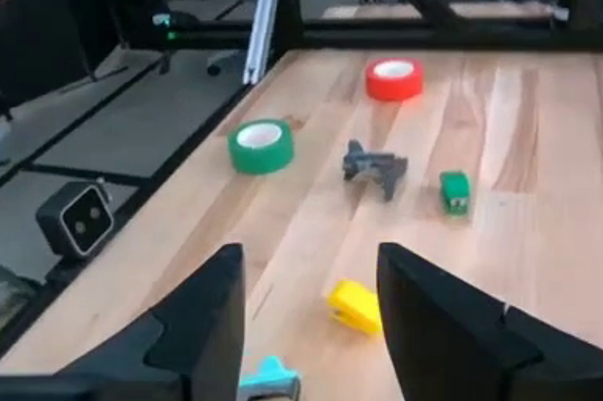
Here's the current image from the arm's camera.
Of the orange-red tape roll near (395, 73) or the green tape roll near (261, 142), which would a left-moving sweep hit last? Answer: The green tape roll
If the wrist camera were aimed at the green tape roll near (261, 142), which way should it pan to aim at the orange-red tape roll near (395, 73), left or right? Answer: Right
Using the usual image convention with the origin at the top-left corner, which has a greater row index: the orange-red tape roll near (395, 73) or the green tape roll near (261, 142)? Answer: The green tape roll
